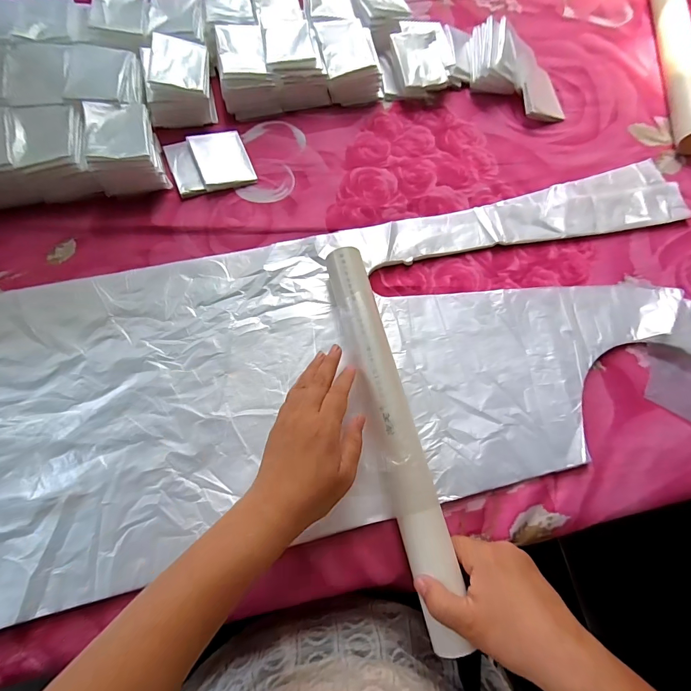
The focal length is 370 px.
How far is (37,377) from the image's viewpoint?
35.8 cm

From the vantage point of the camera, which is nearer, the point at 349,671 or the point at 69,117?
the point at 349,671

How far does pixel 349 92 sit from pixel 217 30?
7.03 inches

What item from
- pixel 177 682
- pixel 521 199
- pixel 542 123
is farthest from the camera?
pixel 542 123

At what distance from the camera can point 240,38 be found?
18.40 inches

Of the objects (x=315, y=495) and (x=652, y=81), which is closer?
(x=315, y=495)

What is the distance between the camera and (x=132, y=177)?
1.353ft

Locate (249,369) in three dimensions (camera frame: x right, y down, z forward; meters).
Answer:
(-0.097, 0.024, 0.374)

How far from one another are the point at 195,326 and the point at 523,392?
0.345 metres

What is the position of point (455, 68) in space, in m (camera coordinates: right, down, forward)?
(0.152, -0.383, 0.509)

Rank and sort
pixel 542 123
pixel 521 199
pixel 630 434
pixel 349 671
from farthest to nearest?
pixel 542 123 → pixel 521 199 → pixel 630 434 → pixel 349 671

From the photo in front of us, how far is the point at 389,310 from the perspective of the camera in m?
0.400

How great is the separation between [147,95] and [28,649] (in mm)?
571

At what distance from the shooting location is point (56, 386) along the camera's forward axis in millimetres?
355

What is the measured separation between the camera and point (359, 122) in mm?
494

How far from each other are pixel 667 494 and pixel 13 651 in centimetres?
59.7

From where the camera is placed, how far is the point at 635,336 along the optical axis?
15.64 inches

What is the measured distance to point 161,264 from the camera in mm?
409

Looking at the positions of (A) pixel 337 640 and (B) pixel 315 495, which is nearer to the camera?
(B) pixel 315 495

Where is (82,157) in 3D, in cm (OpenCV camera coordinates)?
(-28.0, -20.0, 39.3)

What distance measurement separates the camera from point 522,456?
35.0 centimetres

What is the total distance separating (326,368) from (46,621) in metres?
0.311

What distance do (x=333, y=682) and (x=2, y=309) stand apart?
0.463 meters
